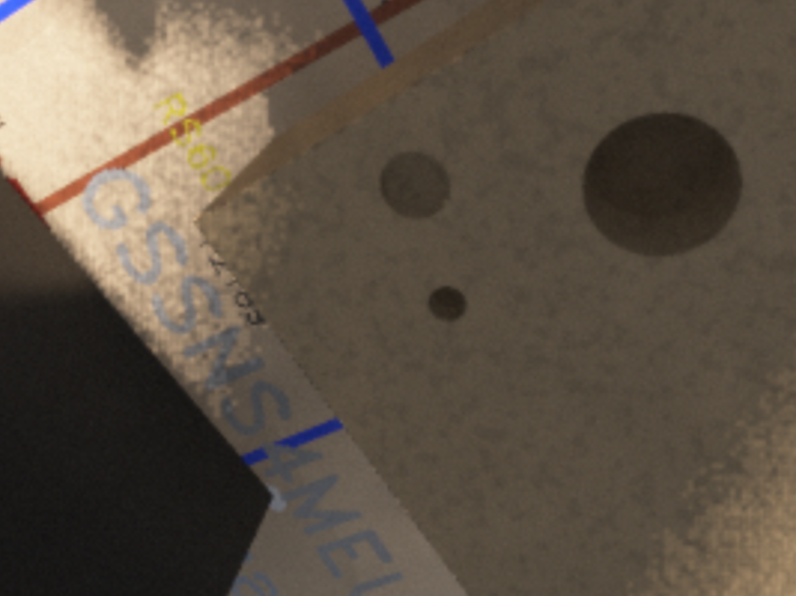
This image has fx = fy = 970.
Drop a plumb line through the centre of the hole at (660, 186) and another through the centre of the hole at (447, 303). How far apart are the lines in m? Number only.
0.034
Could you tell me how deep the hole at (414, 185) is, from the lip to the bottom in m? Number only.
0.003
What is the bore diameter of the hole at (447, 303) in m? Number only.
0.006
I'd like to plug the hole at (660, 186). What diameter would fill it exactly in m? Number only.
0.020
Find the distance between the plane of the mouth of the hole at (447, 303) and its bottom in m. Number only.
0.004
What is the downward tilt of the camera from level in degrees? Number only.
62
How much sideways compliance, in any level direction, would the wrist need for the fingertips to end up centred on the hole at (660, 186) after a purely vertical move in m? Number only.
0.035
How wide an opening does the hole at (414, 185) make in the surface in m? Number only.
0.010
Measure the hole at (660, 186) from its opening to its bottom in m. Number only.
0.015
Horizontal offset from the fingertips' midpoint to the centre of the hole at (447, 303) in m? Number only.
0.008
